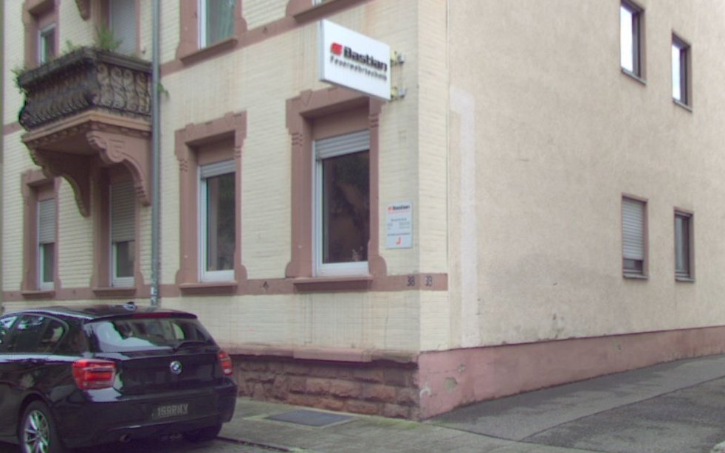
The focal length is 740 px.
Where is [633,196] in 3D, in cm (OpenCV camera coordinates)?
(457, -50, 1203)

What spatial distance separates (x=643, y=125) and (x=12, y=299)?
12.6m

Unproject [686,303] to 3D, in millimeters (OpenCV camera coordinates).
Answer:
(6223, 1416, 13433)

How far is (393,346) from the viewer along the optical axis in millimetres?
8198

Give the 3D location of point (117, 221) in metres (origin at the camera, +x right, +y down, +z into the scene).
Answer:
(-4.12, -0.05, 13.24)

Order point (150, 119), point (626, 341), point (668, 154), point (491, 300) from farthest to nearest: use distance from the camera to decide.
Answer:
point (668, 154) > point (150, 119) > point (626, 341) > point (491, 300)

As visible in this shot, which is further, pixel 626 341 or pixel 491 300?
pixel 626 341

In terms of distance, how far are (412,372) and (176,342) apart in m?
2.51

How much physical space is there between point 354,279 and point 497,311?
6.05 feet

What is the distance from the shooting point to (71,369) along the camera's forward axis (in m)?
6.41

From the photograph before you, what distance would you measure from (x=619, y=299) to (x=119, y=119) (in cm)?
821

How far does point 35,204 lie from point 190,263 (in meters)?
5.74

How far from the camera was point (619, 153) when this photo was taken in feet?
38.5

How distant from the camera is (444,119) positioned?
8.51 m

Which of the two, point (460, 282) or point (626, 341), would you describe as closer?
point (460, 282)

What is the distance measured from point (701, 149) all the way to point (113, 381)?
12359mm

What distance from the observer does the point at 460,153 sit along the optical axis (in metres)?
8.69

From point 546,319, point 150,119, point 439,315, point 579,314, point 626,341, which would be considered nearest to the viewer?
point 439,315

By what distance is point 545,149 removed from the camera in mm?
10066

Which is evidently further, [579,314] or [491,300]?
[579,314]

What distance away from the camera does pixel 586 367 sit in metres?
10.5

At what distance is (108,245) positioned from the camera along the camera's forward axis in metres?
13.4

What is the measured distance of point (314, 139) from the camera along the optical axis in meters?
9.71
